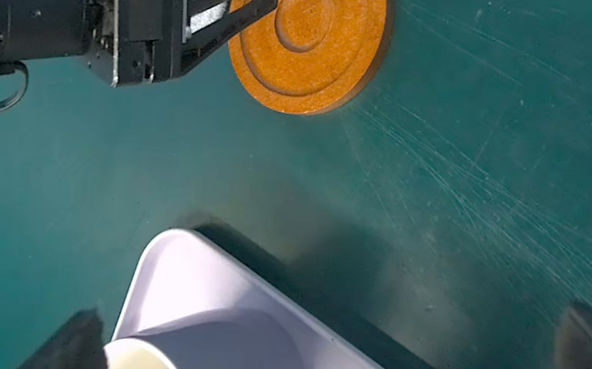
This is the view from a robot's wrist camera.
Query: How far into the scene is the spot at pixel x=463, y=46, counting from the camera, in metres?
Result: 0.26
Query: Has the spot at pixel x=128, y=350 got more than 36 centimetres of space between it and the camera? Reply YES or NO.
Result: NO
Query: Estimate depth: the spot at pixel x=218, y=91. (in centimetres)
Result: 34
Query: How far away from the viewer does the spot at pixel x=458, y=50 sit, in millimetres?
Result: 260
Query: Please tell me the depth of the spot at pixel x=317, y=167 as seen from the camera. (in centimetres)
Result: 31
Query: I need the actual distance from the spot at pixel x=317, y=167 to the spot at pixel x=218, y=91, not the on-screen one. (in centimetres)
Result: 9
